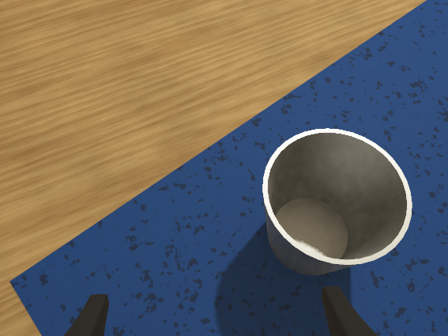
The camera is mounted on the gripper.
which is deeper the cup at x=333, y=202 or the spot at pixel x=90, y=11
It would be the spot at pixel x=90, y=11.

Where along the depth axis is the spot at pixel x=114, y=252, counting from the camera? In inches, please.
About 12.9 inches.

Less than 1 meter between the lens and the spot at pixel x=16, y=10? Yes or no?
Yes

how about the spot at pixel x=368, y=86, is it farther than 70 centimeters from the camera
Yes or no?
No

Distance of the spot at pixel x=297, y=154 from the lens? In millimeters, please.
302 millimeters or so.

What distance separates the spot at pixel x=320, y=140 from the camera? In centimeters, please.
Looks like 29.7 centimeters.

